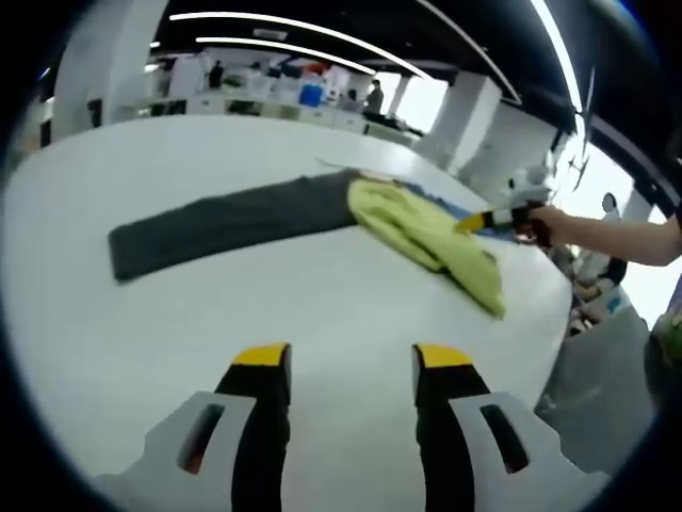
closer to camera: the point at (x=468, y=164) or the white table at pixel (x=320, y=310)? The white table at pixel (x=320, y=310).
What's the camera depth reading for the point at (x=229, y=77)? 354.2 cm.
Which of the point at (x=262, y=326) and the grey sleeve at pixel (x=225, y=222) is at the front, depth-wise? The point at (x=262, y=326).
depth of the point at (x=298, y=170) 42.2 cm.
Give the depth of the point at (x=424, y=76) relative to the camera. 424.5 cm.
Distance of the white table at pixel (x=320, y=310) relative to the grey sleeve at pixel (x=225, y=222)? 15.3 cm.
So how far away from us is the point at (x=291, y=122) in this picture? 87.4 cm.
